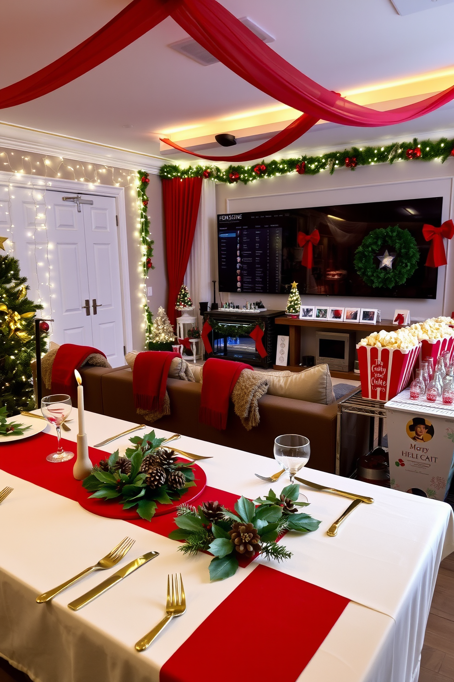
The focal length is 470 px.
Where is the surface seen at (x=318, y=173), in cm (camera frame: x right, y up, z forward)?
(115, 211, 593)

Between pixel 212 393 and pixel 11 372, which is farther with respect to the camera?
pixel 11 372

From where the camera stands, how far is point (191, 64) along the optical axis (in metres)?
3.41

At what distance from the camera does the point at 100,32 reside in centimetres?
209

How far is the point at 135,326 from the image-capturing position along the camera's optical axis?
654 cm

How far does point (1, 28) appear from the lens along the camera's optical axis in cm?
287

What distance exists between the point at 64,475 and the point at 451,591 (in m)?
1.74

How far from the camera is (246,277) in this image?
6.64 m

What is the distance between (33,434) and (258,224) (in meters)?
5.17

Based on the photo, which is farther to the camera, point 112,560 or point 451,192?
point 451,192

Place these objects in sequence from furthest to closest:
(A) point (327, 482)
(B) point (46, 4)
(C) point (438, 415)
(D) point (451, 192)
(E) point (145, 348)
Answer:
1. (E) point (145, 348)
2. (D) point (451, 192)
3. (B) point (46, 4)
4. (C) point (438, 415)
5. (A) point (327, 482)

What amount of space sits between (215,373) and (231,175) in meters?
4.46

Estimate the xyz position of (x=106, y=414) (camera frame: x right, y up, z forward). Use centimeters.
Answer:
(-87, -53, 338)

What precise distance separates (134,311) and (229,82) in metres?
3.43

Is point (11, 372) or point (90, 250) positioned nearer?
point (11, 372)

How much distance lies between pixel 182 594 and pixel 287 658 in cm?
23

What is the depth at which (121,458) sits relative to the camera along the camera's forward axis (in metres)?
1.39

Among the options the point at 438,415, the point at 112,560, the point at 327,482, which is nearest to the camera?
the point at 112,560

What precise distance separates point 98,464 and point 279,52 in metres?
3.15

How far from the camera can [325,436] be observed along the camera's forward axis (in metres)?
2.43

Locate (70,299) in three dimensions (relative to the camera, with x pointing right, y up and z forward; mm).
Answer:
(-1870, 490, 5621)

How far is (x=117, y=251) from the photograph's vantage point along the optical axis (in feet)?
20.3

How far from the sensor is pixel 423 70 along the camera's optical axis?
3.73 metres
